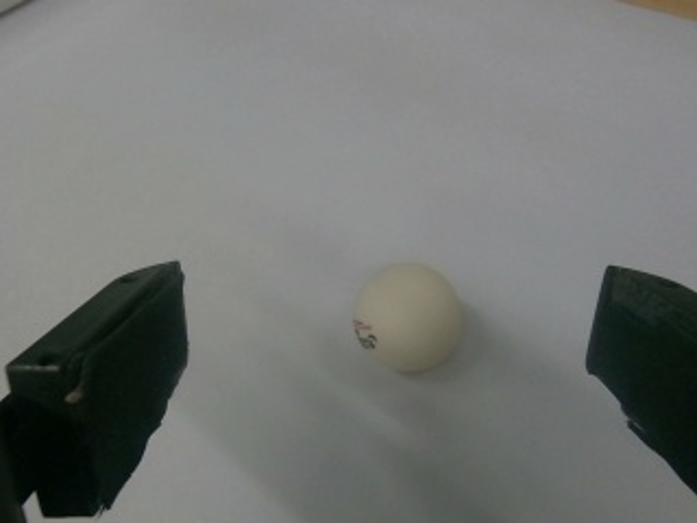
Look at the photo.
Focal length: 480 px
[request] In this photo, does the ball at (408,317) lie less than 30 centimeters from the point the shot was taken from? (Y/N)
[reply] Y
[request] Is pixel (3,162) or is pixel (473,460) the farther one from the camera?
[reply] pixel (3,162)
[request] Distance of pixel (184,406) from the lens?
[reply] 18.5 centimeters
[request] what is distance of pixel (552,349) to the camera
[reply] 19.1 centimeters
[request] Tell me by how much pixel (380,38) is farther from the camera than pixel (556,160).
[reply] 6.6 centimeters
